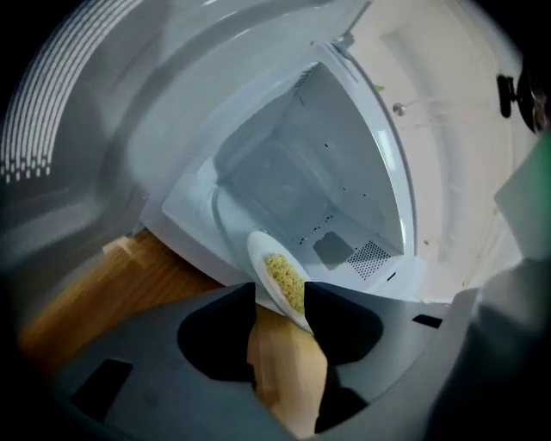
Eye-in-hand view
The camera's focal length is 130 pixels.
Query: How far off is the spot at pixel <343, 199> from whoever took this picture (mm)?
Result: 303 mm
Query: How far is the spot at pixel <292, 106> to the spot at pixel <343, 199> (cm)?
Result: 23.7 cm
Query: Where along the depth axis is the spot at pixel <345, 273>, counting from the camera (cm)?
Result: 22.6 cm
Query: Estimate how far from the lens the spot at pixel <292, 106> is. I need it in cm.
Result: 14.5 cm
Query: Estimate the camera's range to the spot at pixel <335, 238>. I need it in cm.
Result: 31.0 cm
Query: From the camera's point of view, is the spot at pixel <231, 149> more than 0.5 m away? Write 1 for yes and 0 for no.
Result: 0
